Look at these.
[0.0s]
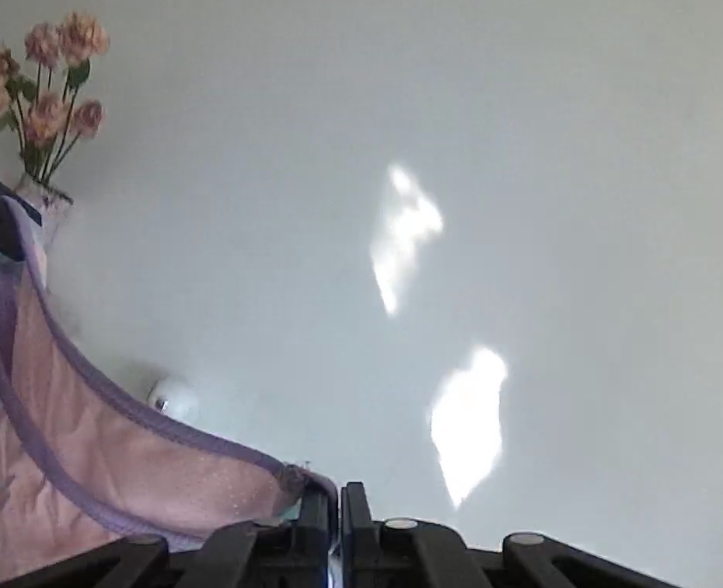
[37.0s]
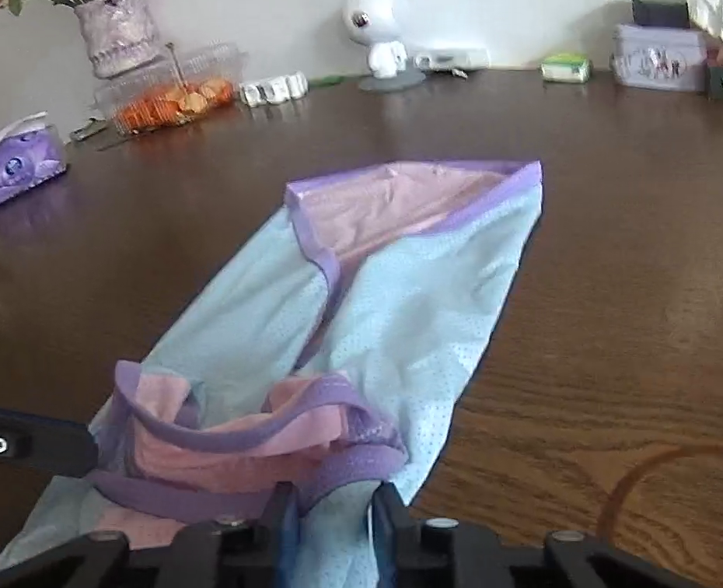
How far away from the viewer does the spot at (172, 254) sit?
Approximately 15.9 inches.
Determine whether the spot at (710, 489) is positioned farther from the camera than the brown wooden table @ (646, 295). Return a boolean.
false
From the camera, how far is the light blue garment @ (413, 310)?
Estimated at 10.3 inches.
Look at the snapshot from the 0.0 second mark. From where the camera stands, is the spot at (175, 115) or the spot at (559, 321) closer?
The spot at (559, 321), by the look of it.
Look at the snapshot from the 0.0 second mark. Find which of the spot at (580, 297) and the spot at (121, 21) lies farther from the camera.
The spot at (121, 21) is more distant.
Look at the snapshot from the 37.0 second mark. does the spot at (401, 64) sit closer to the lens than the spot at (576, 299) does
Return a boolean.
false
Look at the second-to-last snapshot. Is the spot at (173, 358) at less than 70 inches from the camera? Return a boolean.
true
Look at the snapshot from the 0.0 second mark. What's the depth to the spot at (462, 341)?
It's 34.2 inches away.
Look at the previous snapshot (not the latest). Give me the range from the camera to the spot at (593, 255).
Roughly 33.6 inches from the viewpoint.
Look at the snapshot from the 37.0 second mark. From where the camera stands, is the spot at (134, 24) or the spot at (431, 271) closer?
That would be the spot at (431, 271).
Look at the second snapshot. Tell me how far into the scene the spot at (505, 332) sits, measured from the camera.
9.9 inches or so.
